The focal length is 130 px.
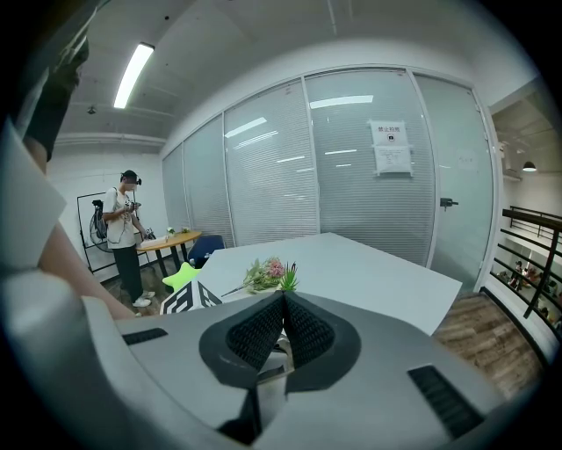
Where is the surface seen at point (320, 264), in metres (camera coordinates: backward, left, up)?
(-0.610, -0.181, -0.190)

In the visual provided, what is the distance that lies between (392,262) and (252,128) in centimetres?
168.5

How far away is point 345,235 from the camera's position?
1.129 metres

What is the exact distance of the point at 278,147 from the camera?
46.99 inches

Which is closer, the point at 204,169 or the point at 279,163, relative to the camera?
the point at 279,163

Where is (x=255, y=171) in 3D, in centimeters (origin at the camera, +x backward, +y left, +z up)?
(-135.3, 30.4, 57.9)

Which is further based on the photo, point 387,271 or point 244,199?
point 244,199

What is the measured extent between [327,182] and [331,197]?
13.5 cm

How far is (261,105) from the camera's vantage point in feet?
3.784

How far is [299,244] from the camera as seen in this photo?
924 millimetres

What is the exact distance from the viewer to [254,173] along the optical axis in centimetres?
136.2

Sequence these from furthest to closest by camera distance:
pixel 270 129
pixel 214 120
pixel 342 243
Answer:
pixel 214 120 → pixel 270 129 → pixel 342 243

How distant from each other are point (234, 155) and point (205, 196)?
2.515 feet

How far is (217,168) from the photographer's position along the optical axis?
1.552 meters

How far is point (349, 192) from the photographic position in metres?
1.043

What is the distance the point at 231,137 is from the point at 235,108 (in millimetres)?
395

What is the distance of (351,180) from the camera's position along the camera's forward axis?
3.329 feet
